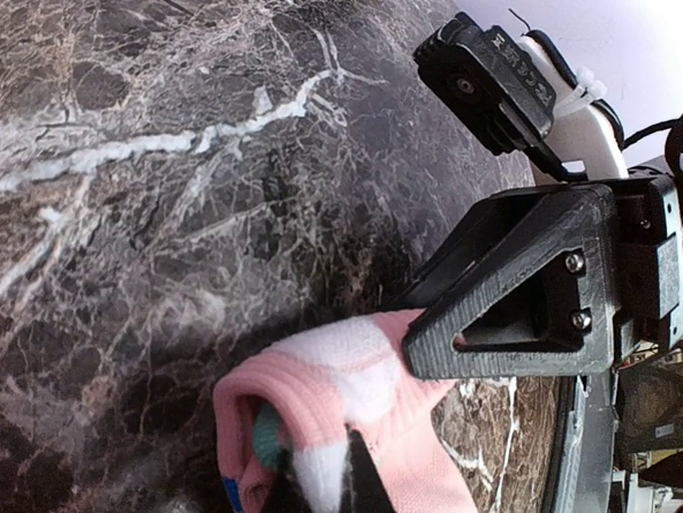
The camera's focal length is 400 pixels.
From the end effector fingertips to the pink cloth at <335, 375> it is 2.1 centimeters.
